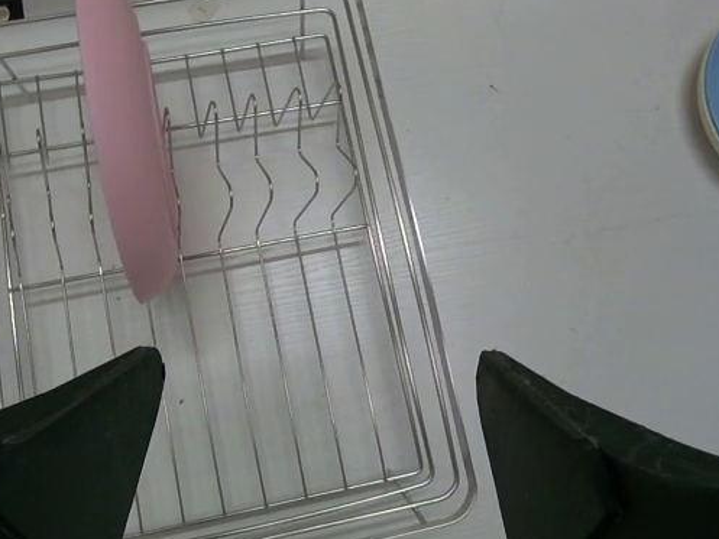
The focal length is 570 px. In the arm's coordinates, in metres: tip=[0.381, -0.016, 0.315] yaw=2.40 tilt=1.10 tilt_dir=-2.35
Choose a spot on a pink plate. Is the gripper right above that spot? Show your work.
Pink plate: at (139, 191)
Going straight down, the gripper lands at: (300, 400)
Offset right in the image: about -0.084 m
Offset up in the image: about 0.095 m
Image right, in the arm's axes = (cos(yaw), sin(yaw)) = (cos(2.40), sin(2.40)) = (-0.737, 0.675)
Image up, in the arm's axes = (-sin(yaw), cos(yaw)) = (-0.675, -0.737)
Move = offset right * image right + offset up * image up = -0.084 * (-0.737, 0.675) + 0.095 * (-0.675, -0.737) = (-0.002, -0.127) m
Goal = tip + move = (0.381, -0.016) + (-0.002, -0.127) = (0.379, -0.143) m
Distance to move = sqrt((-0.002)^2 + (-0.127)^2) = 0.127 m
Lined up (within 0.02 m)? 0.127 >= 0.02, so no
